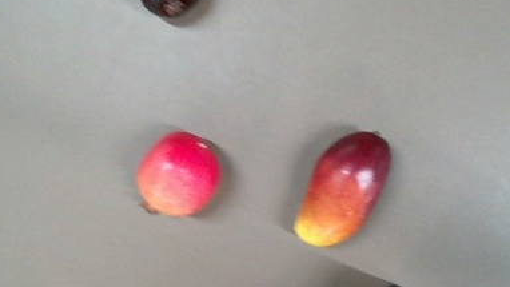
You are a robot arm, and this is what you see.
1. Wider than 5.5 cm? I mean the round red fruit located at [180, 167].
yes
